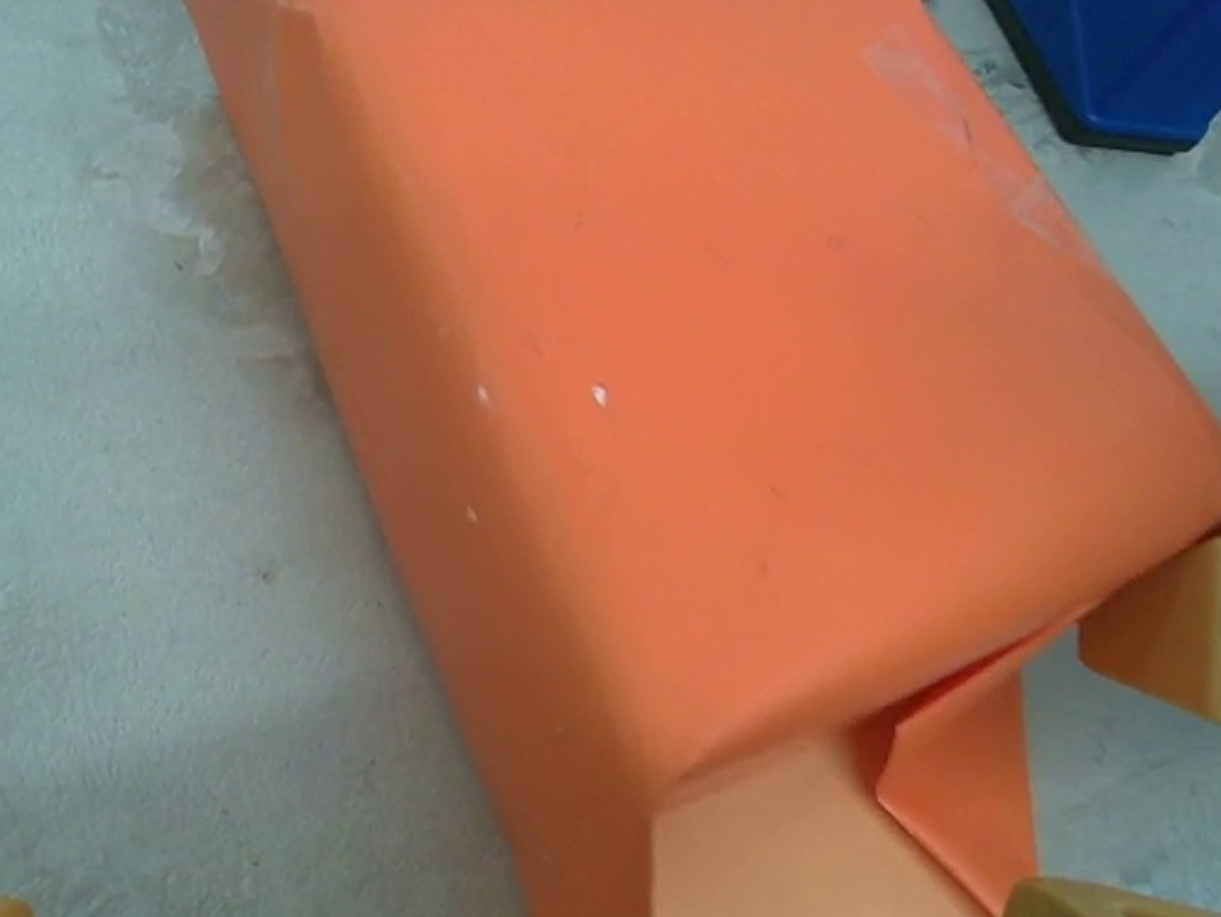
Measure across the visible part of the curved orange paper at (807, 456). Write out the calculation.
Physical span ~ 15.1 cm
Endpoints: (414, 600), (1151, 331)
Apparent span = sqrt((1151 - 414)**2 + (600 - 331)**2) = 785 px
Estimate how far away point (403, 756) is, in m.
0.189
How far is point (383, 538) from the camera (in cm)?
20.8
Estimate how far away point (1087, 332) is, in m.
0.179
